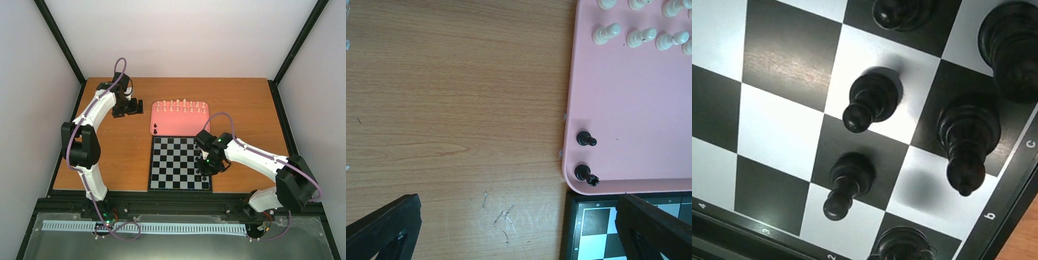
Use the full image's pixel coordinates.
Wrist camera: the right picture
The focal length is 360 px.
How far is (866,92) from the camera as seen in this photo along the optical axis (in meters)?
0.107

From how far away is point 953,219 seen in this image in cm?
13.1

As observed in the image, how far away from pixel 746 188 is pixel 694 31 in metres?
0.064

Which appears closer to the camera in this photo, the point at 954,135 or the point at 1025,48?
the point at 1025,48

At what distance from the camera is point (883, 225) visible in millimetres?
142

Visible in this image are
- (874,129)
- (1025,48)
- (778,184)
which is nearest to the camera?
(1025,48)

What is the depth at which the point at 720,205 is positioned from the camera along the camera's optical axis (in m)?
0.164

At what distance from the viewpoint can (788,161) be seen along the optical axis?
14.1 cm

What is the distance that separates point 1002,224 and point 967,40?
0.068 m

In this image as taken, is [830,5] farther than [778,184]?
No

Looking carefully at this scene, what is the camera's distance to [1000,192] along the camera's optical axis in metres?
0.120

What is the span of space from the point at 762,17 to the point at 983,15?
6.8cm

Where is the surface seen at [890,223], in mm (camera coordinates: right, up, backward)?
(10, -37, -140)

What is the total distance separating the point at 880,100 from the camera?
0.351 ft

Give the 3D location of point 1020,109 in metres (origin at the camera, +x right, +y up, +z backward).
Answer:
(0.047, 0.006, -0.106)

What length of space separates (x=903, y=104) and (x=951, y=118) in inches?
0.68

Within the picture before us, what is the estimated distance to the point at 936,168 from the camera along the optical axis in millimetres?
123
